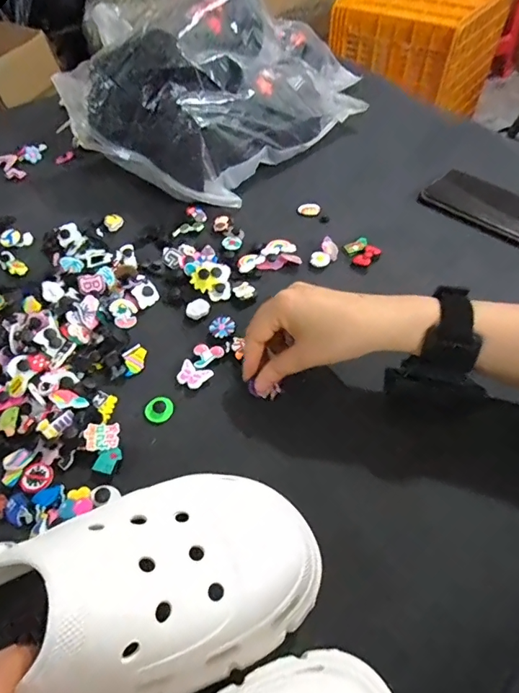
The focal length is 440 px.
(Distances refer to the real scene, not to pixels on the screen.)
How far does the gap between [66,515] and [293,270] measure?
32.0cm

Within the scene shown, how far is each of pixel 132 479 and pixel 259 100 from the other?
46.4 centimetres

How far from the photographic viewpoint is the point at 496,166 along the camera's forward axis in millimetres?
622

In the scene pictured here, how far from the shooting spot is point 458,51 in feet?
4.469

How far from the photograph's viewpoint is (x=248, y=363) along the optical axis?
0.375m

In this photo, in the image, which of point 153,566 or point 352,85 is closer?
point 153,566

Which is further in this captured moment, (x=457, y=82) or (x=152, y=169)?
(x=457, y=82)

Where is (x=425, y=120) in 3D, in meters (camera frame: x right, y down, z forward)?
(0.240, -0.328, 0.660)

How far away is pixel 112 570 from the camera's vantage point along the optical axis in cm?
21.5

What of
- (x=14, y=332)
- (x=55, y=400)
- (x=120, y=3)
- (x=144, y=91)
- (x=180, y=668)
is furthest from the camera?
(x=120, y=3)

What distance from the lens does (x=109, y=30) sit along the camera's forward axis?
2.241ft

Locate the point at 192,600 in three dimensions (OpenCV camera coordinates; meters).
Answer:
(-0.033, 0.127, 0.217)

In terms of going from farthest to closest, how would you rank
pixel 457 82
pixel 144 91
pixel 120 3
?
1. pixel 120 3
2. pixel 457 82
3. pixel 144 91

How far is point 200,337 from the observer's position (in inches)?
16.67

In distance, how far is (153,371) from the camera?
406 mm

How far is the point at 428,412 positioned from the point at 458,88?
5.006 ft

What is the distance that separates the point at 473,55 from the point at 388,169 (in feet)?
3.379

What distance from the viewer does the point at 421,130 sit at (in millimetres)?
670

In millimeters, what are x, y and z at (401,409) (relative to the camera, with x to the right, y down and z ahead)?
(119, 54, 377)

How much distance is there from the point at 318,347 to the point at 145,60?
16.09 inches

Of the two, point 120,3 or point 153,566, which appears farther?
point 120,3

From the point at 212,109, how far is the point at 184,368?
31.8 centimetres

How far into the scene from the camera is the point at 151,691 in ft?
0.721
